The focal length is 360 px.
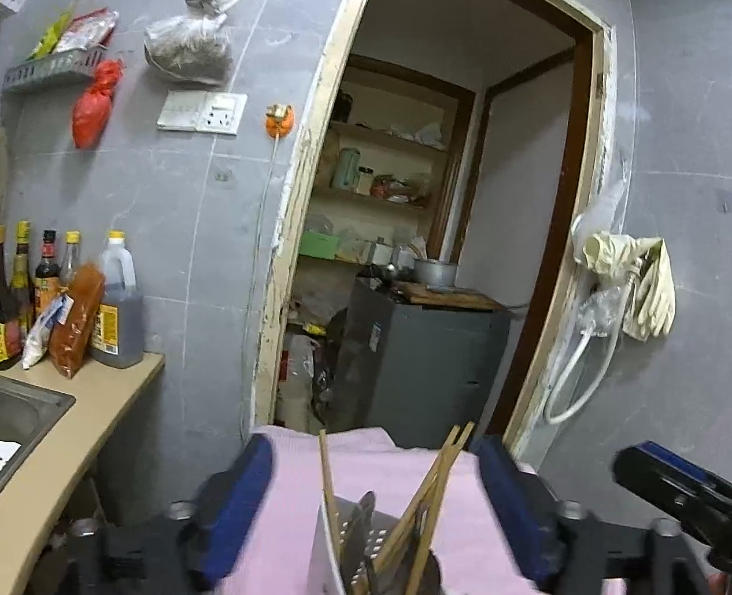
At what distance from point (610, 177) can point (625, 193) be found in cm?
6.8

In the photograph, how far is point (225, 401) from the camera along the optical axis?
0.712m

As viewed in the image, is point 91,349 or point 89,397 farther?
point 91,349

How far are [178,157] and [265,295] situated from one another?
338mm

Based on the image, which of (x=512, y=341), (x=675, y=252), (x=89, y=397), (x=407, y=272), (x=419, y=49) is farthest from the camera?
(x=419, y=49)

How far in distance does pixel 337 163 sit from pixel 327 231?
38.8 cm

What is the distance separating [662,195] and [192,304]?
1.141 metres

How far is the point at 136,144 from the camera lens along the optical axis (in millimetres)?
560

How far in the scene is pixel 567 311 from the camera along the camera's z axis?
2.701 feet

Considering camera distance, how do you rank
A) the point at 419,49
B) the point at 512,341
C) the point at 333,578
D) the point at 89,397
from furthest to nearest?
the point at 419,49 → the point at 512,341 → the point at 89,397 → the point at 333,578

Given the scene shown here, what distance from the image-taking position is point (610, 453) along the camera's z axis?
681 millimetres

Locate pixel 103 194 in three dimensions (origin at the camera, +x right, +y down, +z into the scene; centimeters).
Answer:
(-53.6, -23.3, 56.4)

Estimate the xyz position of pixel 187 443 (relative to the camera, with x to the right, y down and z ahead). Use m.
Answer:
(-0.424, 0.327, 0.708)

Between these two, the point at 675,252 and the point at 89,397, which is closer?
the point at 89,397

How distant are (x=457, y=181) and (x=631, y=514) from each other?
180.0cm

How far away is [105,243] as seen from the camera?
58.5cm

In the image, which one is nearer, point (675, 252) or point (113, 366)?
point (113, 366)

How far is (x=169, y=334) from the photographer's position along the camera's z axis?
0.655m

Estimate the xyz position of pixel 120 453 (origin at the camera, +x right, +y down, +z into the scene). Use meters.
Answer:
(-0.620, 0.361, 0.668)

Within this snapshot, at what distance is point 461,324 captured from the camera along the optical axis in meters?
1.199

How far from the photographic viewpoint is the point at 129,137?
55.2cm

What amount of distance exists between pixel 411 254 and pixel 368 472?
4.741 feet

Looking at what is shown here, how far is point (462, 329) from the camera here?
1.205 meters
